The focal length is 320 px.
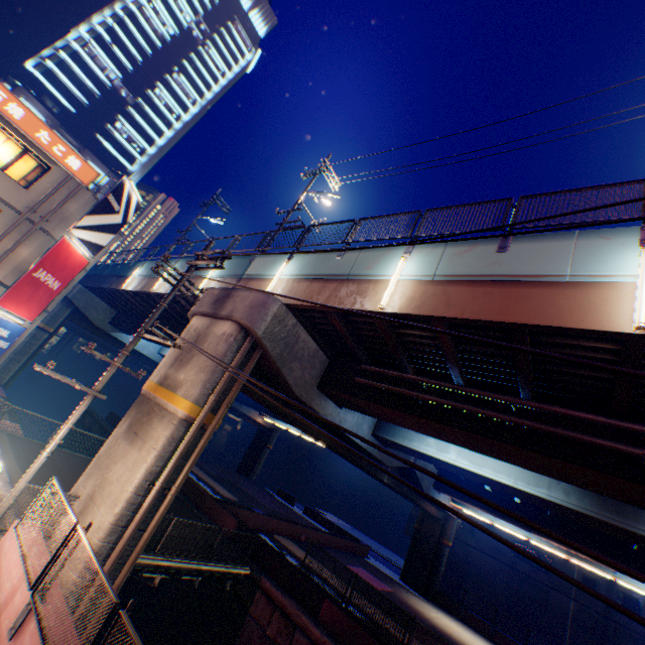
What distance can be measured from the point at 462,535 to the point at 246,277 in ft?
136

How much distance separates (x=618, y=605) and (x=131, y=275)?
26.3 metres

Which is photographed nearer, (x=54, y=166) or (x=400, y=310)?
(x=400, y=310)

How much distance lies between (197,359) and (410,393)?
276 inches

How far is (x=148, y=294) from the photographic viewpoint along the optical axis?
68.5 feet

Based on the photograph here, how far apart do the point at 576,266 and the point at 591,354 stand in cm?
185

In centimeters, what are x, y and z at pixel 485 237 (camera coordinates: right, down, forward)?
(213, -112, 423)

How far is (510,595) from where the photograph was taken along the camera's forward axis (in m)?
33.3

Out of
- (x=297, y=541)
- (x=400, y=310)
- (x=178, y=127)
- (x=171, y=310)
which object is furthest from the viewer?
(x=178, y=127)

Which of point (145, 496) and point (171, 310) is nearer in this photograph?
point (145, 496)

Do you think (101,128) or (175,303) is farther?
(101,128)

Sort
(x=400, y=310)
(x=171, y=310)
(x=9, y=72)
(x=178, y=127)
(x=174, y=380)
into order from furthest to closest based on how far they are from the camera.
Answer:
(x=178, y=127), (x=9, y=72), (x=171, y=310), (x=174, y=380), (x=400, y=310)

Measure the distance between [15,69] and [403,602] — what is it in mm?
60407

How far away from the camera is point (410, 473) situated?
71.1 ft

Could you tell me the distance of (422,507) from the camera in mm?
26625

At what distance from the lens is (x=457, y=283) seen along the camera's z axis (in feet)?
26.1

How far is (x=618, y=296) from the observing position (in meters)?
5.91

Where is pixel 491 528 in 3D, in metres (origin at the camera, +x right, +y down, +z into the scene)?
(19.43, 23.73, 37.12)

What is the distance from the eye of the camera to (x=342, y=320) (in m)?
10.7

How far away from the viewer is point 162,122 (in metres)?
44.6

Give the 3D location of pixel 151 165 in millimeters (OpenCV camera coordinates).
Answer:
(-23356, -21427, 44094)

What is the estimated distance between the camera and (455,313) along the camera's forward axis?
747cm

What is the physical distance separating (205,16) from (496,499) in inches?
2709
